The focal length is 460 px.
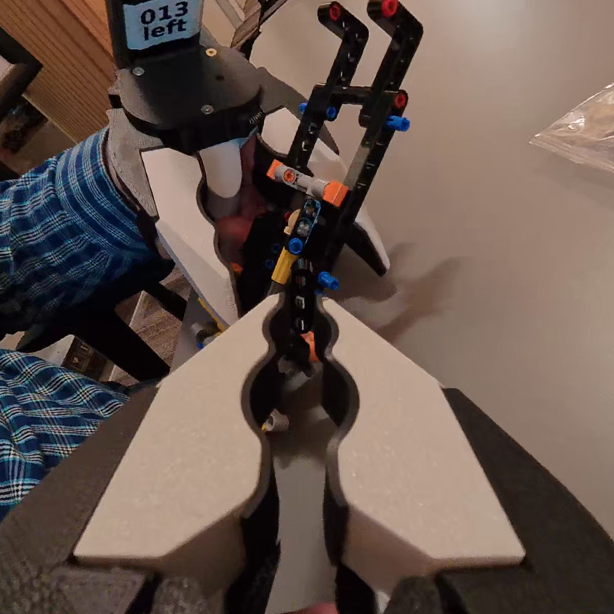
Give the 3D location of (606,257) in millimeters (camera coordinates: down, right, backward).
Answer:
(-17, 109, -171)

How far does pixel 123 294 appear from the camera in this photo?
16.32 inches

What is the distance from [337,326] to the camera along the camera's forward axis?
115mm

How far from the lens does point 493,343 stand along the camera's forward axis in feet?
0.578

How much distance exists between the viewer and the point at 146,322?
85.57 inches

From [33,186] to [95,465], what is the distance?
366mm

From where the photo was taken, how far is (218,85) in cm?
24.4

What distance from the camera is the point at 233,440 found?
0.261ft

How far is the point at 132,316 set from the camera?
2.306m

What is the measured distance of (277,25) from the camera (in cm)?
67.5

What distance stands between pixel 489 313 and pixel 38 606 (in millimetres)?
172

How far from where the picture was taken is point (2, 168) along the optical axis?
0.584 m

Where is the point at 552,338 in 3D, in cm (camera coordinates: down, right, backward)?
(1.2, 8.7, -16.4)

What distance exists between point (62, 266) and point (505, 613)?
392mm

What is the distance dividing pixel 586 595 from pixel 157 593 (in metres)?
0.056

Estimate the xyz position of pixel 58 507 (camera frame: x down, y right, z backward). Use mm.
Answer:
(31, -38, -67)
